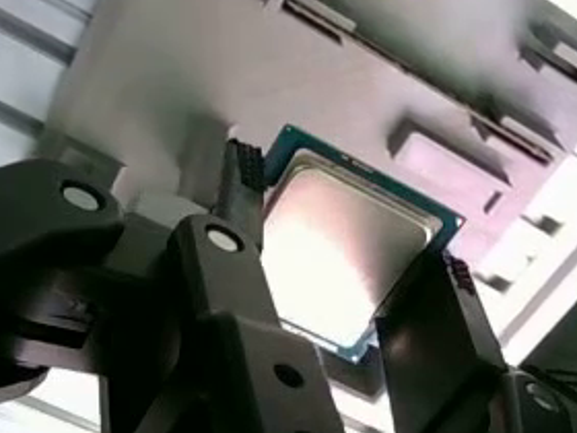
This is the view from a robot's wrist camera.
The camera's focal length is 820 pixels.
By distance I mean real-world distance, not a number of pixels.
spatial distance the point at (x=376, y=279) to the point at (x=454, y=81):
23.6 cm.
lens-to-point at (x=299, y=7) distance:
33.2 cm.
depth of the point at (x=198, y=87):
37.3 cm.
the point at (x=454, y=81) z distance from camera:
37.1 cm.
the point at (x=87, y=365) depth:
10.9 cm.
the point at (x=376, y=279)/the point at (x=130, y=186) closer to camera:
The point at (x=376, y=279).
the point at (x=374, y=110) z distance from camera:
37.7 cm.
